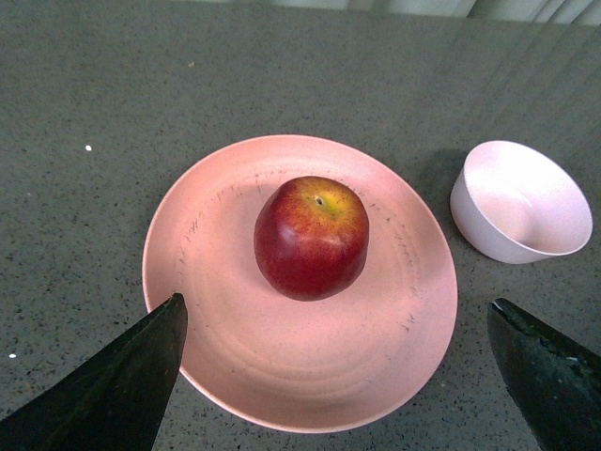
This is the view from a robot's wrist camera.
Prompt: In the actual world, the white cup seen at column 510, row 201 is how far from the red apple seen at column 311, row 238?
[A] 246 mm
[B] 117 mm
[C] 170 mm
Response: A

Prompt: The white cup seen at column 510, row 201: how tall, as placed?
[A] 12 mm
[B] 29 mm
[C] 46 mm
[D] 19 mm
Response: C

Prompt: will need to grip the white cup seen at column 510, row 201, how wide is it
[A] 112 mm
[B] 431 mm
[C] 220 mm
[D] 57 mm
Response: A

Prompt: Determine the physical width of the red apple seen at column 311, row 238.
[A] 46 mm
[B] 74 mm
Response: B

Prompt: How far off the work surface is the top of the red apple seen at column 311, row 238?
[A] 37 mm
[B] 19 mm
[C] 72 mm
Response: C

